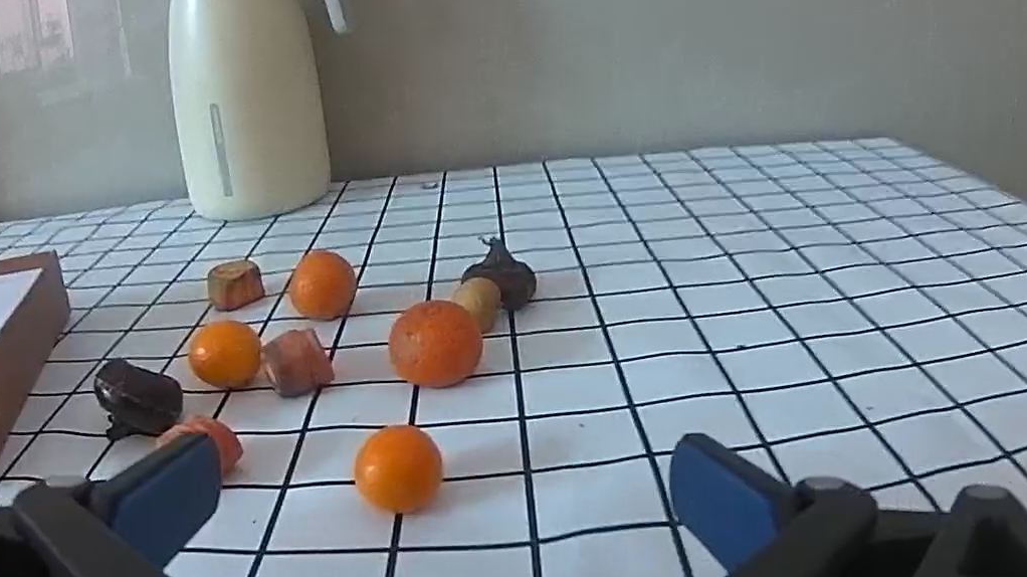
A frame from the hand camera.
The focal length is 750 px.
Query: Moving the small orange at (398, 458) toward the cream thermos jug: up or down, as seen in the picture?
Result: up
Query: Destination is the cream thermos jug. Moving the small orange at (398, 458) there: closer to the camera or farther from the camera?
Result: farther
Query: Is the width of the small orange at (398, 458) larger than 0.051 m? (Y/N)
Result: N
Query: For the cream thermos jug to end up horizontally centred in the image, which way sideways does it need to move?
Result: right
